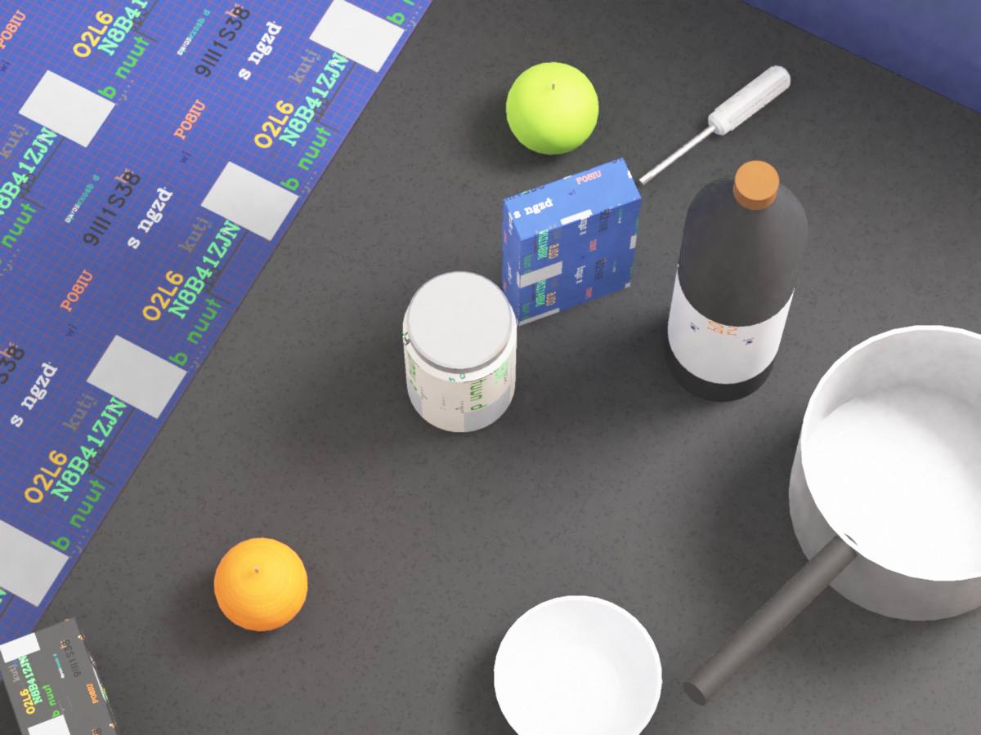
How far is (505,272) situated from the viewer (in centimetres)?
205.1

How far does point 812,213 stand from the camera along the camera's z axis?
2122mm

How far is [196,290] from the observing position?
290.0 centimetres

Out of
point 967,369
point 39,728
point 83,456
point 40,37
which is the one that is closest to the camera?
point 39,728

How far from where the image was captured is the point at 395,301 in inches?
82.41

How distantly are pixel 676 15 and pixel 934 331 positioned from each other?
394 mm

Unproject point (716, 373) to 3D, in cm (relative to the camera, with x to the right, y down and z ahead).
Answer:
(17.4, 0.5, 200.7)

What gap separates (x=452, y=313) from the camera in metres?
1.943

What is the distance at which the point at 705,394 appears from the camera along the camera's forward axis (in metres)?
2.051

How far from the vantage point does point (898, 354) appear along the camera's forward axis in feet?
6.557

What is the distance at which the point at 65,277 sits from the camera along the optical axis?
2.906m

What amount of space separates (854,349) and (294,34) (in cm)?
123.4

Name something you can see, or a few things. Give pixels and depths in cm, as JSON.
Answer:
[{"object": "box", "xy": [569, 241], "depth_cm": 196.7}, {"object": "jar", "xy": [460, 351], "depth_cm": 193.2}]

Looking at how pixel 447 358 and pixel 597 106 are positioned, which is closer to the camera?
pixel 447 358

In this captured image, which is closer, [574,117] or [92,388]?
[574,117]

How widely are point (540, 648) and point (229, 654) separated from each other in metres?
0.237

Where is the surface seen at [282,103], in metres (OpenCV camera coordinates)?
(-0.238, -0.303, 2.986)

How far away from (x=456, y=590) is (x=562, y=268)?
26.1 centimetres
